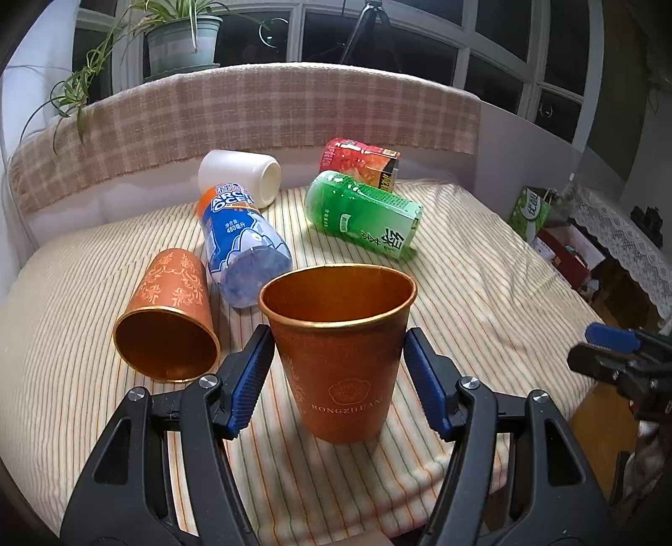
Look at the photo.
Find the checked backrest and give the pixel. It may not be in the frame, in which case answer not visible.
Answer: <252, 109>
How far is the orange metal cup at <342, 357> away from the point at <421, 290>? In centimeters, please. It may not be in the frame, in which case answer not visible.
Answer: roughly 16.8 cm
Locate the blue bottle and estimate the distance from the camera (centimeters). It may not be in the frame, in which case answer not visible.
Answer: <242, 244>, 17.1 cm
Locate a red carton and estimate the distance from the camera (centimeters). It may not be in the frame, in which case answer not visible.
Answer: <359, 162>, 30.6 cm
